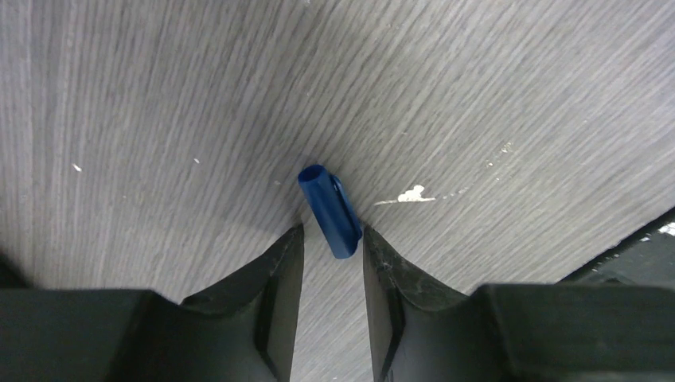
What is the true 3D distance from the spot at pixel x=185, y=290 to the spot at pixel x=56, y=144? 8.8 cm
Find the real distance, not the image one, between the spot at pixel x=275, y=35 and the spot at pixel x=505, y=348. 9.7 cm
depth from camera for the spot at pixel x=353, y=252 14.3 cm
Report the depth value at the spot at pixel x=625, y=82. 10.9 cm
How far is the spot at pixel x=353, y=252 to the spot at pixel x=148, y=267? 9.9 cm
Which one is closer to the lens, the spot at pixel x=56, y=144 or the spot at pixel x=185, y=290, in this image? the spot at pixel x=56, y=144
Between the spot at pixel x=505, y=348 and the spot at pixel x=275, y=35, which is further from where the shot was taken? the spot at pixel x=275, y=35
